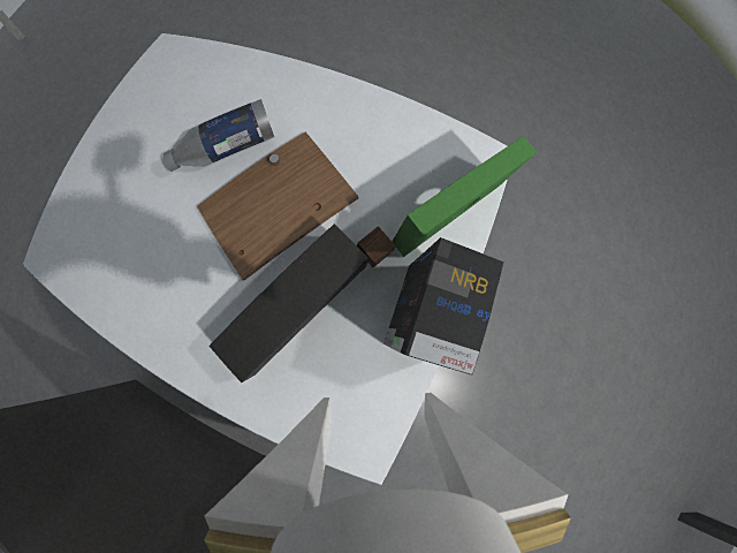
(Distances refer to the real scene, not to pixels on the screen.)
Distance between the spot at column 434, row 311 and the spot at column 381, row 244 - 14.2 centimeters
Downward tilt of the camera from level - 81°
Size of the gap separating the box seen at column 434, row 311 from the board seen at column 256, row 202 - 11.0 centimeters
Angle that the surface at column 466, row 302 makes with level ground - 0°
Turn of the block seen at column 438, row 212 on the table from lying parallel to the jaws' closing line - 35°
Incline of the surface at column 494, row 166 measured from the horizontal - 0°
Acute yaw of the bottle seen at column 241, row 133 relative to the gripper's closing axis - 20°
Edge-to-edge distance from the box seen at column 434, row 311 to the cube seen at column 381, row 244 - 2.7 centimeters
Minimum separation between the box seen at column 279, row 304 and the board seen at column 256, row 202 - 2.4 centimeters
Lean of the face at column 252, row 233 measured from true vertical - 90°
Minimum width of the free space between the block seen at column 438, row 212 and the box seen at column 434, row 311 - 1.3 centimeters
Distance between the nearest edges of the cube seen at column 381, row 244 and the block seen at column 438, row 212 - 0.8 centimeters
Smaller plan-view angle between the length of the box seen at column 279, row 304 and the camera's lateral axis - 45°
